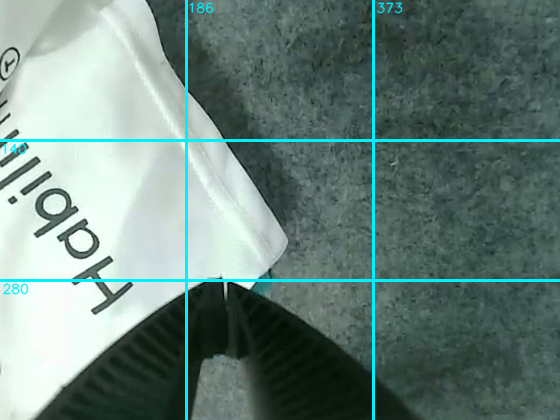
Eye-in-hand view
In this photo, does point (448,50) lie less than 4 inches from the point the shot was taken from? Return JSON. {"estimate": false}
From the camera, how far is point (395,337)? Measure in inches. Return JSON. {"estimate_in": 9.8}
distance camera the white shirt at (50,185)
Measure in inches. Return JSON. {"estimate_in": 6.7}
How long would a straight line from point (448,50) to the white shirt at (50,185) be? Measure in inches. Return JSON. {"estimate_in": 7.0}
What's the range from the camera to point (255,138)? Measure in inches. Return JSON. {"estimate_in": 9.0}
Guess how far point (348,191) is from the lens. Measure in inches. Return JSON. {"estimate_in": 9.3}
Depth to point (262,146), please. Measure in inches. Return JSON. {"estimate_in": 9.1}
